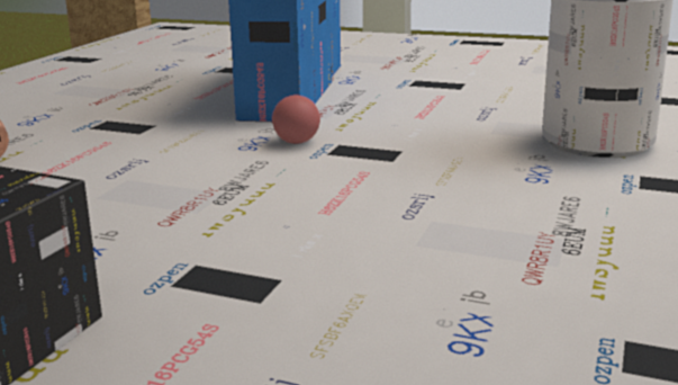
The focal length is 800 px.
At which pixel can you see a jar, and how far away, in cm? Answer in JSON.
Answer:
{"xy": [606, 57], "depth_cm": 58.5}

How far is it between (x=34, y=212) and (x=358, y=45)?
734 mm

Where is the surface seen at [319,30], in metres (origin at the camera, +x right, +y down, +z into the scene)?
(-0.019, -0.157, 0.775)

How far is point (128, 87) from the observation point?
85.3 centimetres

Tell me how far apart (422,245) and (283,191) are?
0.412 feet

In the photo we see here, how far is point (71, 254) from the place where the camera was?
37.6 centimetres

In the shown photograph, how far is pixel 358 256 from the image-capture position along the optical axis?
0.467 meters

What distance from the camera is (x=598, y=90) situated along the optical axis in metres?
0.595

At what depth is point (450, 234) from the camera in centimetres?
49.2

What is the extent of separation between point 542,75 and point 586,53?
0.911ft

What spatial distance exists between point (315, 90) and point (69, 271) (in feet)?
1.406

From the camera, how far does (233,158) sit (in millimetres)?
631

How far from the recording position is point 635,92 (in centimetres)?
59.4

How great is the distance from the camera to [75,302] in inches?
15.12

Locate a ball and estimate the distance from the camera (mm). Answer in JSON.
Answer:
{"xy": [296, 119], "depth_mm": 637}

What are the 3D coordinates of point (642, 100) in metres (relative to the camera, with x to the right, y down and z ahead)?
(0.224, -0.068, 0.599)

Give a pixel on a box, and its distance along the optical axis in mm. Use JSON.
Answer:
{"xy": [282, 15], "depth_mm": 682}
